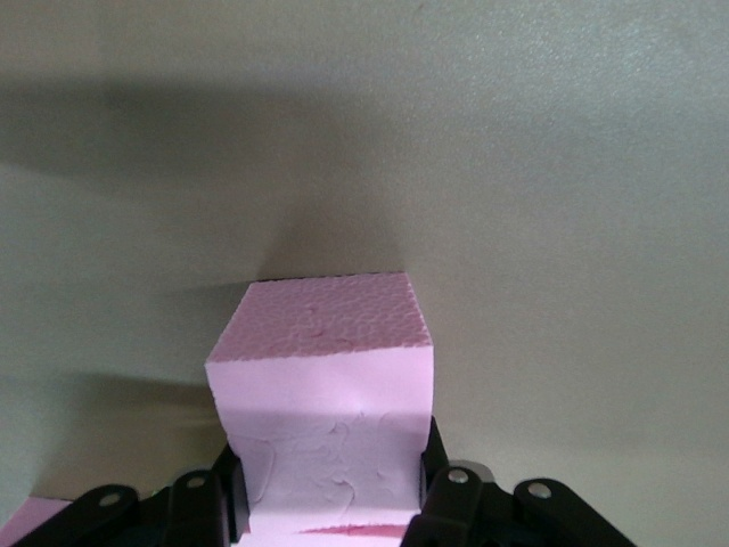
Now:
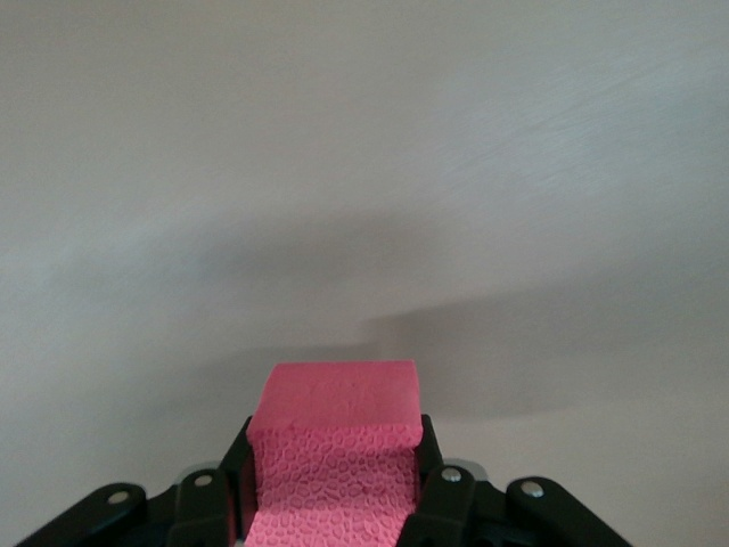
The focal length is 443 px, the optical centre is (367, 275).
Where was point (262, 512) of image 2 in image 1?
moved
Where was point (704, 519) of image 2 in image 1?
out of view
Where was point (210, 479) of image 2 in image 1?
on the gripper
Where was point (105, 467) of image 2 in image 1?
out of view
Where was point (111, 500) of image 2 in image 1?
on the gripper
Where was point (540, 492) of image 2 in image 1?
on the gripper
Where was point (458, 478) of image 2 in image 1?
on the gripper
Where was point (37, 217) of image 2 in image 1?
out of view
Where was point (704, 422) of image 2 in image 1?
out of view
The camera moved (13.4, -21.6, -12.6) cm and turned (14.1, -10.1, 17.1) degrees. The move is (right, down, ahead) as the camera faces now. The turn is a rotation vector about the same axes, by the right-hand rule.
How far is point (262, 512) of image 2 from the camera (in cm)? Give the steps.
In image 1: it moved, so can't triangulate
Estimated depth ~ 13.8 cm
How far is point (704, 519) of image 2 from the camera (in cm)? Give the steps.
In image 1: out of view, so can't triangulate
Estimated depth ~ 24.3 cm
